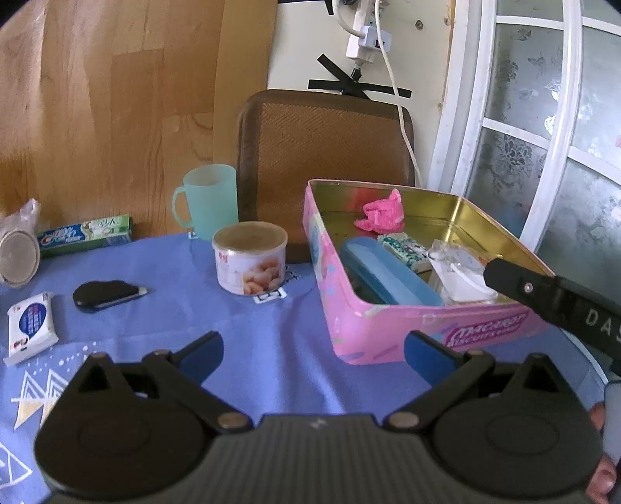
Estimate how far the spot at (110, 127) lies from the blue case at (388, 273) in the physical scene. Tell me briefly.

My estimate is 18.5 in.

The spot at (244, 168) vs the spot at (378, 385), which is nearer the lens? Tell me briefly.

The spot at (378, 385).

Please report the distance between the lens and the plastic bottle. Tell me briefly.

I don't see any plastic bottle in this image.

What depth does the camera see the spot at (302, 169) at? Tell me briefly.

Maybe 18.9 in.

